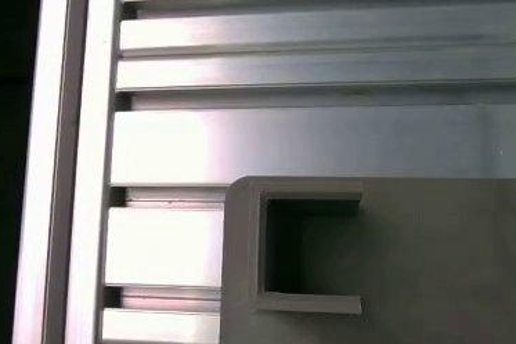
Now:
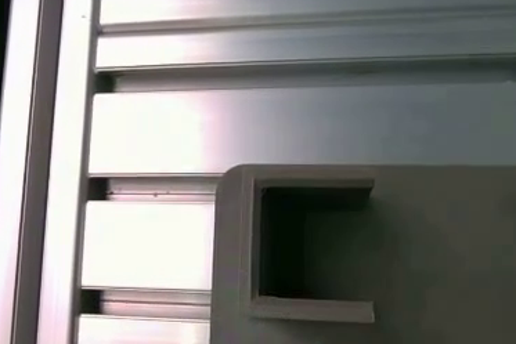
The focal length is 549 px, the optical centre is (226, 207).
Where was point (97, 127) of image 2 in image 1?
[118, 142]
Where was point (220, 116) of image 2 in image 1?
[228, 133]
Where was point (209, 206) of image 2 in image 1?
[219, 212]
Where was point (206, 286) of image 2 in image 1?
[216, 283]
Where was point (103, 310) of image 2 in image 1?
[123, 304]
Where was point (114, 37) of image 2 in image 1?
[132, 61]
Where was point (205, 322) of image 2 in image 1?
[216, 315]
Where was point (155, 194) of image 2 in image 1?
[170, 201]
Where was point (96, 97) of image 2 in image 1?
[116, 114]
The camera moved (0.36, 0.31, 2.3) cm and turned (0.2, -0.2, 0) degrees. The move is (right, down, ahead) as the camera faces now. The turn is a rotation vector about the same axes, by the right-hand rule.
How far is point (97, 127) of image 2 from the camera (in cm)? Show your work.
Same point in image 1: (118, 142)
Lens distortion: small
Corrected for the turn = (118, 142) rotated by (-0.2, 0.2, 0) degrees = (120, 144)
Parallax in x = 120 - 97 = 23 px
Pixels from centre = 120 - 226 = -106 px
Depth = (focal length * move right - pixels from centre * move ahead) / parallax = (549 * 0.36 - (-106) * 2.3) / 23 = (197.64 - (-243.8)) / 23 = 441.44 / 23 = 19.2 cm
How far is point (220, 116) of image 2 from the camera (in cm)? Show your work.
Same point in image 1: (228, 133)
Lens distortion: small
Corrected for the turn = (228, 133) rotated by (-0.2, 0.2, 0) degrees = (230, 135)
Parallax in y = 135 - 116 = 19 px
Pixels from centre = 135 - 207 = -72 px
Depth = (focal length * move down - pixels from centre * move ahead) / parallax = (549 * 0.31 - (-72) * 2.3) / 19 = (170.19 - (-165.6)) / 19 = 335.79 / 19 = 17.7 cm
